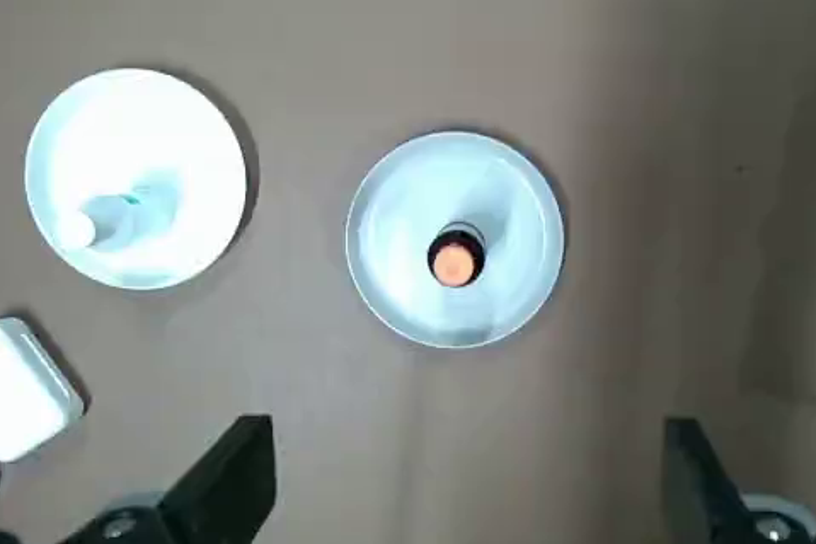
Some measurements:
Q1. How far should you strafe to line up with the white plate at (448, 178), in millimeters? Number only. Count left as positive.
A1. 49

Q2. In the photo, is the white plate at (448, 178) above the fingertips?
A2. yes

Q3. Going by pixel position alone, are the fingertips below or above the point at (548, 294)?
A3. below

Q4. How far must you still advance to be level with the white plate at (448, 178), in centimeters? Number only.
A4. 41.6

